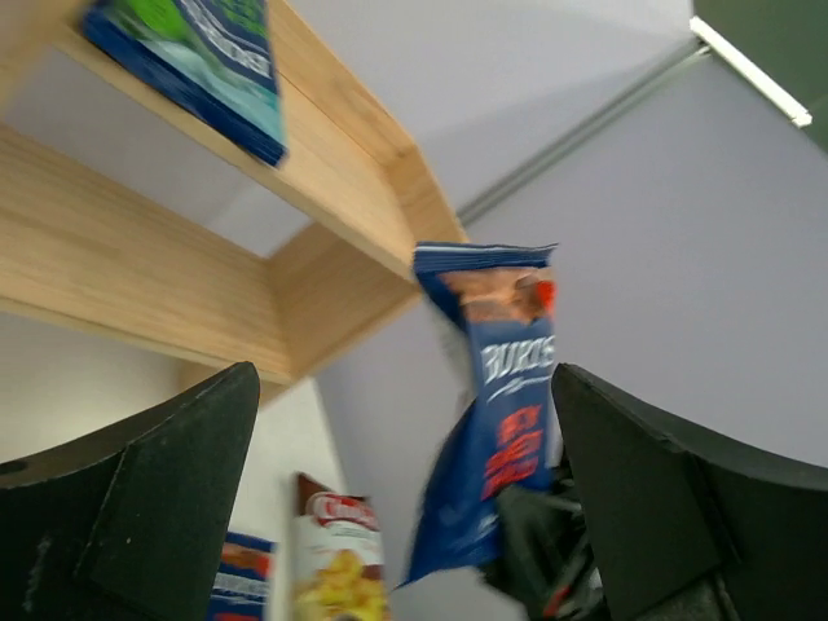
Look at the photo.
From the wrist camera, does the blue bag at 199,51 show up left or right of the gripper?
Left, that's it.

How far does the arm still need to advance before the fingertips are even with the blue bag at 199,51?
23.2 cm more.

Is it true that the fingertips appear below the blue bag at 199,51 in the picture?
Yes.

